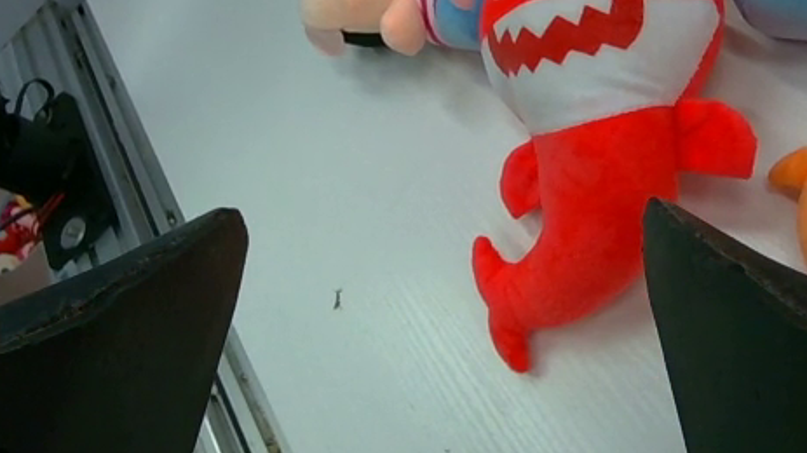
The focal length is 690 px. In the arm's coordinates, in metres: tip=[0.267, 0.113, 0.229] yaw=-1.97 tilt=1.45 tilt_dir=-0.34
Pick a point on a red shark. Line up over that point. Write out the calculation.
Red shark: at (603, 25)
Where the gripper would land: (662, 395)
Offset right in the image: about 0.020 m (measured parallel to the ground, though from here the point appears left of the landing spot)
Offset up in the image: about 0.130 m
Image right, in the arm's axes = (cos(yaw), sin(yaw)) = (cos(-1.97), sin(-1.97)) = (-0.389, -0.921)
Image up, in the arm's axes = (-sin(yaw), cos(yaw)) = (0.921, -0.389)
Move = offset right * image right + offset up * image up = 0.020 * (-0.389, -0.921) + 0.130 * (0.921, -0.389) = (0.112, -0.069) m
Target = tip + move = (0.267, 0.113) + (0.112, -0.069) = (0.379, 0.044) m
Length of the move = sqrt(0.112^2 + (-0.069)^2) = 0.132 m
Lined up to begin with (within 0.02 m)? 0.132 >= 0.02, so no
